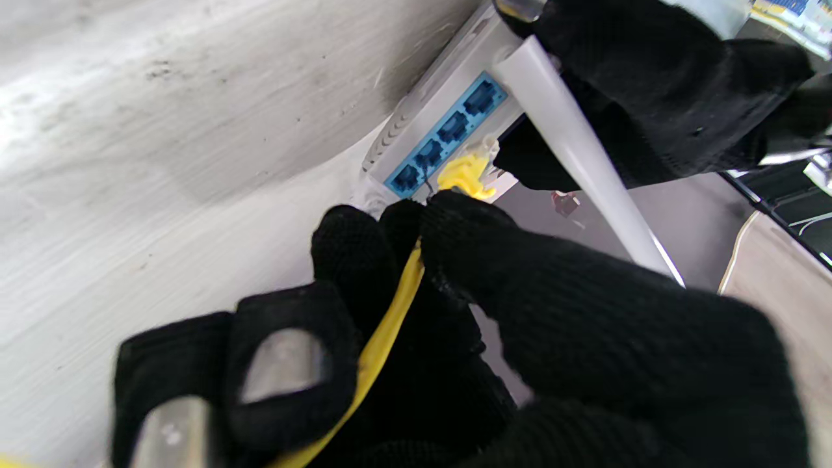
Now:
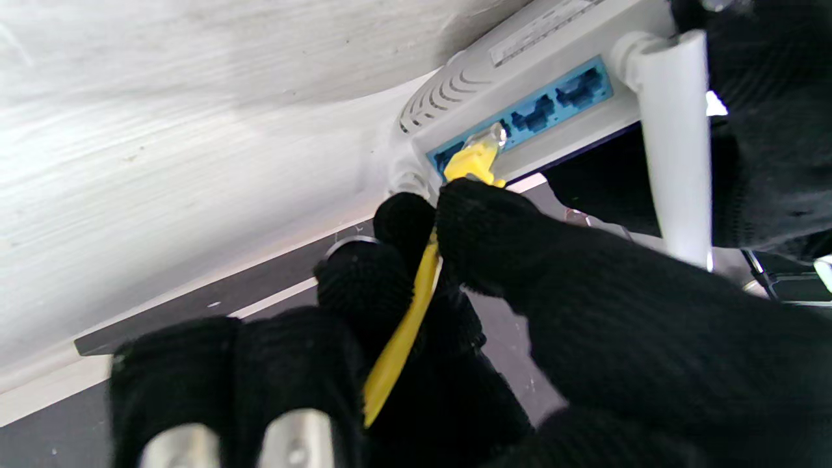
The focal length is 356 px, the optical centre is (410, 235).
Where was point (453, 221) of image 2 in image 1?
moved
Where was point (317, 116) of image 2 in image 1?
[292, 184]
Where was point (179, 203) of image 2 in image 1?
[191, 292]
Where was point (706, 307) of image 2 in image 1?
on the gripper
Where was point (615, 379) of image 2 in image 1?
on the gripper
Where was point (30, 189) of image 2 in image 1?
[65, 316]
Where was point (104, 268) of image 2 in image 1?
hidden
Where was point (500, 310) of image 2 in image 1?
hidden
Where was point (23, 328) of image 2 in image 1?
[76, 447]
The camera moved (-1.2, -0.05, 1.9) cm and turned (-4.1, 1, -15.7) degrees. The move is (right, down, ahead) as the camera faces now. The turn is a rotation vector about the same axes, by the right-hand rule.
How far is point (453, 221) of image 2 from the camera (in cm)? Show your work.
In image 1: it moved, so can't triangulate
Depth by eye ≈ 9.0 cm
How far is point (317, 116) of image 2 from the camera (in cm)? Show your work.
In image 1: (292, 184)
Lens distortion: small
Without the rotation = (292, 184) rotated by (4.1, -1, 15.7) degrees = (305, 126)
Disparity in x = 305 − 317 = -12 px
Pixels from centre = 305 − 410 = -105 px
Depth = (focal length × move right − pixels from centre × move ahead) / disparity = (356 × (-1.2) − (-105) × 1.9) / (-12) = (-427.2 − (-199.5)) / (-12) = -227.7 / (-12) = 19.0 cm
